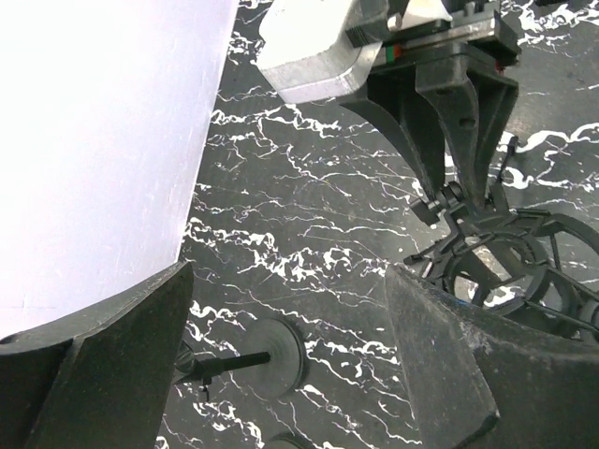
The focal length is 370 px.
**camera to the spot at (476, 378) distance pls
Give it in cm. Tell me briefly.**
Estimated at 7.7 cm.

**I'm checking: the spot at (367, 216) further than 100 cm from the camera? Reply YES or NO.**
NO.

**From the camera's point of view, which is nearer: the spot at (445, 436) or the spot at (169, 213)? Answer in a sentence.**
The closer one is the spot at (445, 436).

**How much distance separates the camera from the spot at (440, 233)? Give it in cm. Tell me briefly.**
Close to 43.3 cm.

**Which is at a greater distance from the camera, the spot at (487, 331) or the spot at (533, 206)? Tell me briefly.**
Farther: the spot at (533, 206)

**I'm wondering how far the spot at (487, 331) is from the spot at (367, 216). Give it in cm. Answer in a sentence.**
I get 41.4 cm.

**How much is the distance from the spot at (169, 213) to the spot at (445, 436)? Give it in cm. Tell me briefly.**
Straight line: 64.4 cm.

